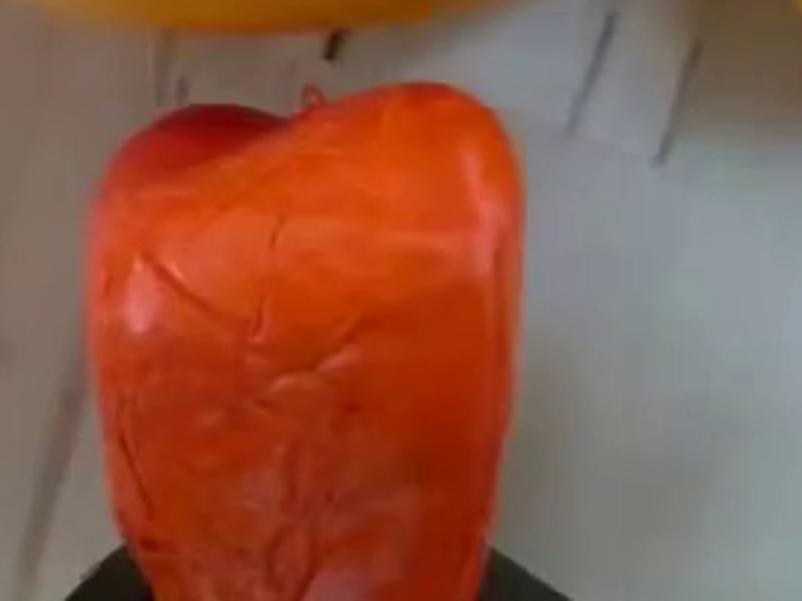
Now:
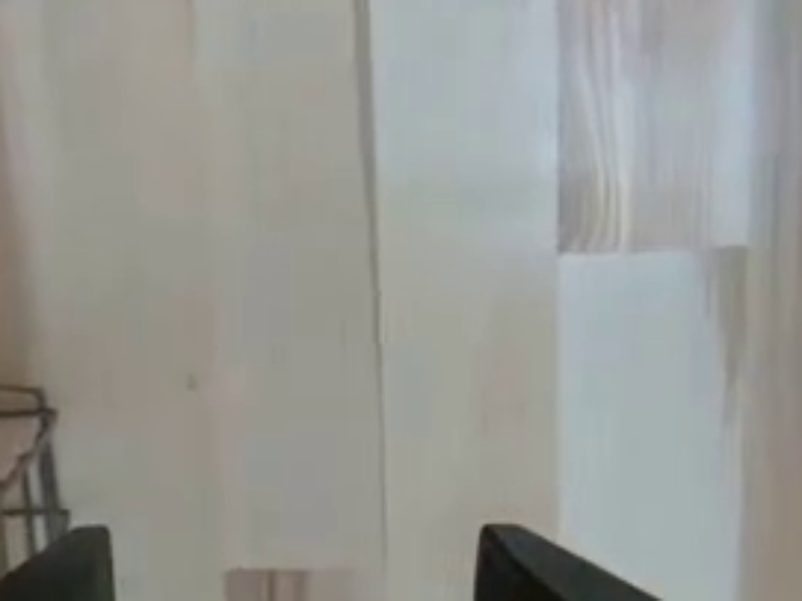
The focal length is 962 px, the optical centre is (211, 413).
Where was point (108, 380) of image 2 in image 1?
out of view
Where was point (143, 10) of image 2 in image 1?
out of view
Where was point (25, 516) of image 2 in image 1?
out of view
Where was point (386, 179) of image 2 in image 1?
out of view
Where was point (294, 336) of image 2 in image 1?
out of view
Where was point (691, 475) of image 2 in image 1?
out of view
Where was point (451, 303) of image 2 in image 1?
out of view
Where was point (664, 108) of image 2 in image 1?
out of view
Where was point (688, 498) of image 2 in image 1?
out of view
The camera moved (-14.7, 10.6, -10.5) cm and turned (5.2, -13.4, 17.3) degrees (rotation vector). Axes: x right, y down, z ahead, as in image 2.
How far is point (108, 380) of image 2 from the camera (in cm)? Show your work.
Same point in image 1: out of view, so can't triangulate
Depth by eye ≈ 25.8 cm
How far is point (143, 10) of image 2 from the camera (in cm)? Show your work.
Same point in image 1: out of view, so can't triangulate
Depth by eye ≈ 24.2 cm
